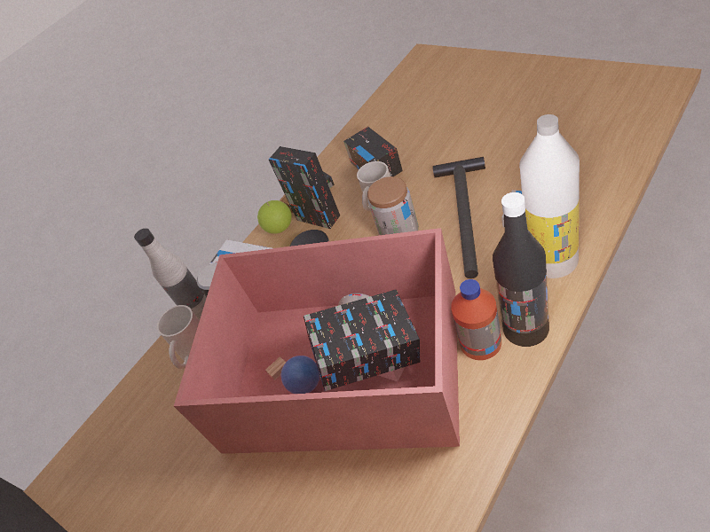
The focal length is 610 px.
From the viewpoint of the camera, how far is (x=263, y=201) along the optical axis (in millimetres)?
2707

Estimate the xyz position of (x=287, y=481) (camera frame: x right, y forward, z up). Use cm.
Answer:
(-10.8, 96.2, -34.1)

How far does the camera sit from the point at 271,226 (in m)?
1.307

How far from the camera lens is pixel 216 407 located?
0.893 m

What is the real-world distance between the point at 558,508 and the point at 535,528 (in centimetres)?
8.1

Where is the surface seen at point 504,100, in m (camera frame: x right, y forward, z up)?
(0.356, 1.445, 0.394)

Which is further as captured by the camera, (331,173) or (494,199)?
(331,173)

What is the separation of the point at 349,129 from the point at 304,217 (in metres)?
0.330

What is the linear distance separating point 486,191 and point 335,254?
397 mm

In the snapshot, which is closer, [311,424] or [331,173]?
[311,424]

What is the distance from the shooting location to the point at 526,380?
3.167 ft

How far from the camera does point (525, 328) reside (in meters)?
0.965

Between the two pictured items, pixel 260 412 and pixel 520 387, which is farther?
pixel 520 387

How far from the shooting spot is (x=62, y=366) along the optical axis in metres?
2.369

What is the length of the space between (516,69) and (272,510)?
1168 millimetres

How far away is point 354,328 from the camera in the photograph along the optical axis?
3.110 ft

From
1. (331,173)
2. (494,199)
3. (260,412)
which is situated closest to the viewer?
(260,412)

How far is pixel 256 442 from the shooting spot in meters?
0.979

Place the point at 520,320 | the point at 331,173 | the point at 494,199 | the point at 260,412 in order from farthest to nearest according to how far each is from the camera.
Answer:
1. the point at 331,173
2. the point at 494,199
3. the point at 520,320
4. the point at 260,412

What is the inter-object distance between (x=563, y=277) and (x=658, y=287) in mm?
1016

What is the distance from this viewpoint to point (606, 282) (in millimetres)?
1967

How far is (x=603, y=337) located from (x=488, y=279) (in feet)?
2.984

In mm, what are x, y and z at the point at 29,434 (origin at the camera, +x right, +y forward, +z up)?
(-1172, 2190, -609)
